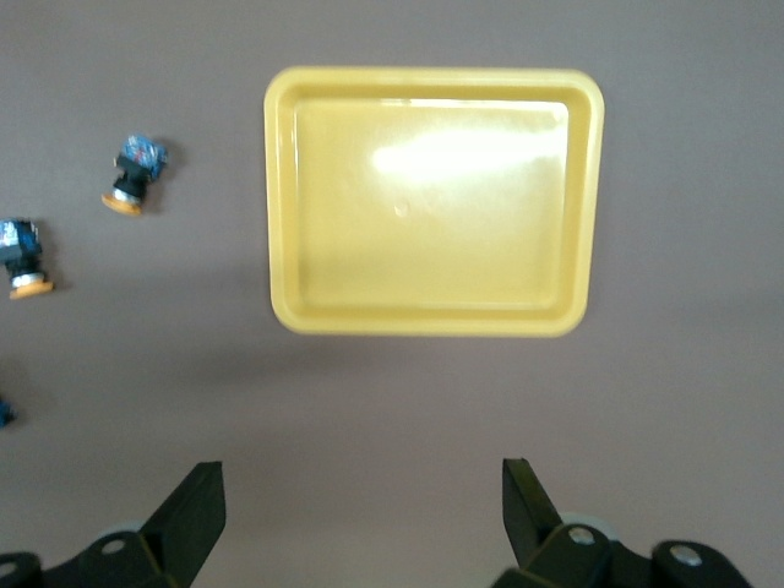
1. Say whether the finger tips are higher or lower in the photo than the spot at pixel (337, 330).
Lower
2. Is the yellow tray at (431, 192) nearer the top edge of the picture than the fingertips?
Yes
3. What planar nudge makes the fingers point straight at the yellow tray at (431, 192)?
Right: 5.3 cm, then up: 12.8 cm
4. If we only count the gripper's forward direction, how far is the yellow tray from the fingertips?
Roughly 35.3 cm
